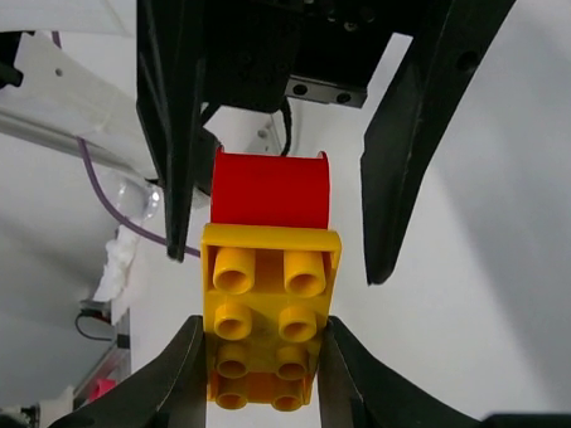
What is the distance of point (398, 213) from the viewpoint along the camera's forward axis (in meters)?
0.17

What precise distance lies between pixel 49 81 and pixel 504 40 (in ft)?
1.27

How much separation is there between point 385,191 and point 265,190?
66 millimetres

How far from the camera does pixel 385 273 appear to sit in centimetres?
18.0

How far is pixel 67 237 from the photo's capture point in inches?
47.63

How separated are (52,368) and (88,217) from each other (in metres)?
0.76

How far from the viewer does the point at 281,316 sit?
0.12 meters

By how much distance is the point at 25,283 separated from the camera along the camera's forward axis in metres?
1.30

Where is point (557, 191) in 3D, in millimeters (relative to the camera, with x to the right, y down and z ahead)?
(196, -16, 361)

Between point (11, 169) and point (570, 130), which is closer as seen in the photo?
point (570, 130)

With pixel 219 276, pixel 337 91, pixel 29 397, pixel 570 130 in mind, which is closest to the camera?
pixel 219 276

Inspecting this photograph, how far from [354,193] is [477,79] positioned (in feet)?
0.53

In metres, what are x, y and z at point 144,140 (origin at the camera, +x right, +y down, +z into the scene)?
(-0.144, -0.075, 0.510)

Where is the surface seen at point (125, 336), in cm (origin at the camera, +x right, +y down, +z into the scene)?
(-31.5, 24.1, 95.0)

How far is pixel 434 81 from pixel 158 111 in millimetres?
97

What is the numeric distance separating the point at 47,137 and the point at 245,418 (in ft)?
2.00

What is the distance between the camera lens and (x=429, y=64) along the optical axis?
165 millimetres

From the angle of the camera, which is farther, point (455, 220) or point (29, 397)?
point (29, 397)

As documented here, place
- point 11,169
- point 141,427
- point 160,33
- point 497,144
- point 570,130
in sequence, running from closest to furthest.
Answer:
1. point 141,427
2. point 160,33
3. point 570,130
4. point 497,144
5. point 11,169

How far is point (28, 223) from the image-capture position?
1143mm

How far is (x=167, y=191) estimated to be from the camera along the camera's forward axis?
0.543ft

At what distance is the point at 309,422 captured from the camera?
1.607ft

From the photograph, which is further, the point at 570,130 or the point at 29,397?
the point at 29,397
